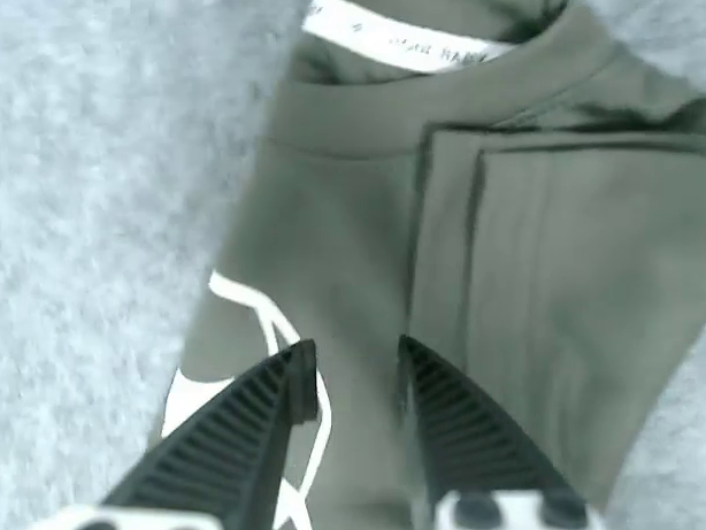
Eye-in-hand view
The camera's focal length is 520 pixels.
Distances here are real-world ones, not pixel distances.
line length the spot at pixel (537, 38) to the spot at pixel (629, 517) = 5.9 inches
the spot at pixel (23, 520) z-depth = 8.6 inches
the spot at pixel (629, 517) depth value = 6.5 inches
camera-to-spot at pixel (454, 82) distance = 6.2 inches
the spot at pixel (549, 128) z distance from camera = 6.1 inches
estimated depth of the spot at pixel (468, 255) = 6.5 inches
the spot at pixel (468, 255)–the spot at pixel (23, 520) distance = 8.5 inches
